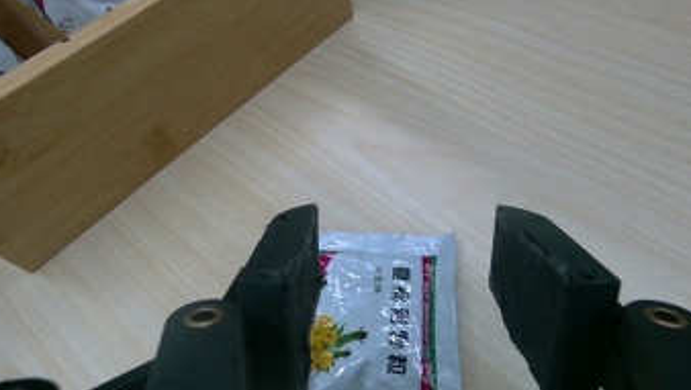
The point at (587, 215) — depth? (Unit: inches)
Looks like 7.5 inches.

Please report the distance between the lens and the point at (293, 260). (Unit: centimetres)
7.7 centimetres from the camera.

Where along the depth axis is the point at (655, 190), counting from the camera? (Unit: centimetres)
19.2 centimetres from the camera.

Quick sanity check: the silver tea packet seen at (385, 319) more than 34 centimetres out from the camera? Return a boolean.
false

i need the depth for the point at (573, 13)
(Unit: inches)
Looks like 10.5 inches.

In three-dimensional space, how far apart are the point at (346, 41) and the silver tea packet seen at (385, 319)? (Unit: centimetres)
I'd say 18.1 centimetres.

